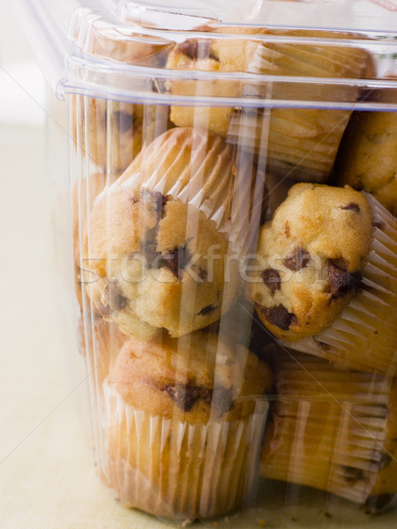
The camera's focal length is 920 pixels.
the muffin near (171, 236), width
Answer in cm.
=> 5 cm
Compare the real-world size of the paper muffin case near (182, 460) and the chocolate chip near (186, 395). Which is larger?
=> the paper muffin case
Length of the chocolate chip muffin near (276, 126), in cm?
=> 5 cm
Let me know the depth of the paper muffin case near (182, 460). Answer in cm.
=> 25 cm
